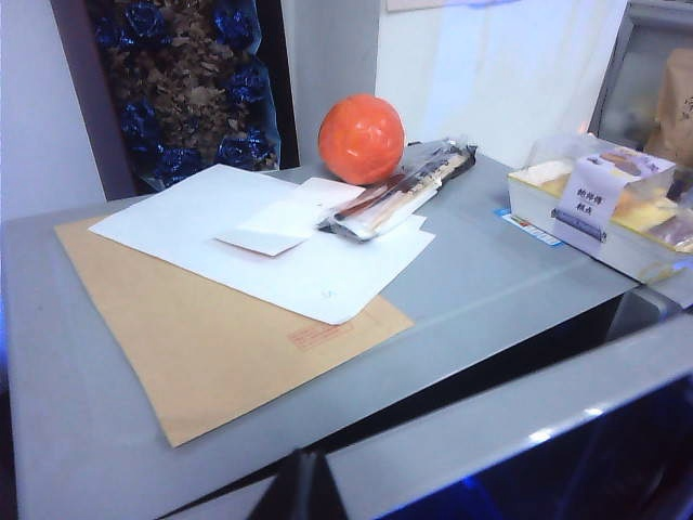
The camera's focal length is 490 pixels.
the surface at x=200, y=242 to the surface at x=156, y=332 straight line	0.092 m
the surface at x=191, y=398 z distance from camera	0.231 m
spatial distance the surface at x=633, y=50 to the surface at x=589, y=37	0.251 m
greater camera distance (the surface at x=200, y=242, the surface at x=614, y=24)	The surface at x=614, y=24
distance between the surface at x=191, y=398 and the surface at x=614, y=24	0.966 m
camera-nearest of the surface at x=633, y=50 and the surface at x=156, y=332	The surface at x=156, y=332
the surface at x=589, y=37 depth (from camera)	0.851 m
the surface at x=430, y=265 camera distance	0.336 m
